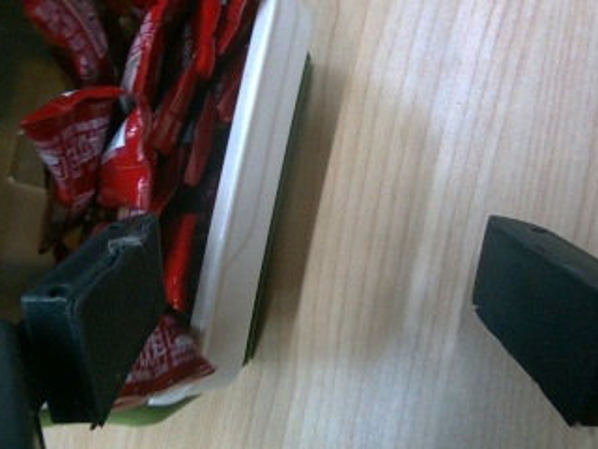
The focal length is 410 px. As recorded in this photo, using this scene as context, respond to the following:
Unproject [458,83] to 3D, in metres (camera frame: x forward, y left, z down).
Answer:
(0.141, -0.055, -0.049)

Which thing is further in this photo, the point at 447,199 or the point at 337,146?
the point at 337,146

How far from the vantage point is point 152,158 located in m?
0.117

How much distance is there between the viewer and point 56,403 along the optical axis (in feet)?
0.207

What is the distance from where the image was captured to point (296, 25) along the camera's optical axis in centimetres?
12.5

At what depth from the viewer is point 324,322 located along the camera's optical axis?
6.40 inches

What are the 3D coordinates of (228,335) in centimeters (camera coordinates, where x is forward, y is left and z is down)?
(12.2, 2.1, 3.4)

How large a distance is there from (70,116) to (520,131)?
13.2cm

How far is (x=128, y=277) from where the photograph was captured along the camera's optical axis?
2.88 inches

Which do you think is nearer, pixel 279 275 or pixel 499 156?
pixel 499 156

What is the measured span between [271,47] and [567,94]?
0.087m

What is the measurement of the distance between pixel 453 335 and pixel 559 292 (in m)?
0.060

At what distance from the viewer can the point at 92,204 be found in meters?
0.123

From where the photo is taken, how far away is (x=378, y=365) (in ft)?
0.477

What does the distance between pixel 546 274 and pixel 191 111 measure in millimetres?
103

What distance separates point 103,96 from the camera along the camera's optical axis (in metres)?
0.114

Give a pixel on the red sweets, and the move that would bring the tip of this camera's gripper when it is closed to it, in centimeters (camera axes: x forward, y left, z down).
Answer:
[73, 141], offset (0.1, 7.1, -3.1)

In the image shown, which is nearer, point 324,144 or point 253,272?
point 253,272
